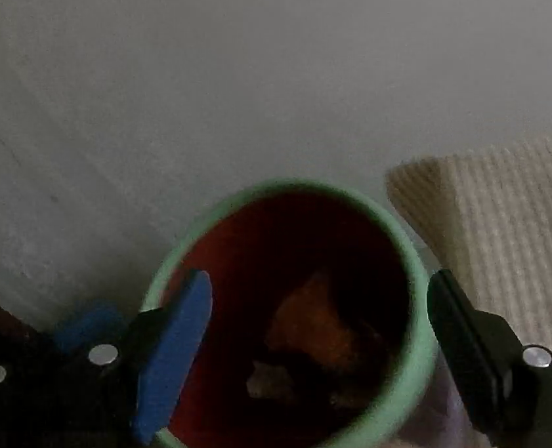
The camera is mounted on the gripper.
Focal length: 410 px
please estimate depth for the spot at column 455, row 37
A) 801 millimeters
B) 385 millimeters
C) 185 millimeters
B)
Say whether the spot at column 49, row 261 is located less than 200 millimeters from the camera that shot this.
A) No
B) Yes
A)
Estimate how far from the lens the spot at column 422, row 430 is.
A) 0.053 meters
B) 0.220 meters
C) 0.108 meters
B)
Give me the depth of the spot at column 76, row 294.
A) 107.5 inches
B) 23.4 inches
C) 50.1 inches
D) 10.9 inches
B)
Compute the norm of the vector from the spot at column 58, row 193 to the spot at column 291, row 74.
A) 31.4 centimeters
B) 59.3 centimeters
A)
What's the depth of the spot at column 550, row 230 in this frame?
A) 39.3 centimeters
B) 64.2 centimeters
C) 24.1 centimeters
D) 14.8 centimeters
C)
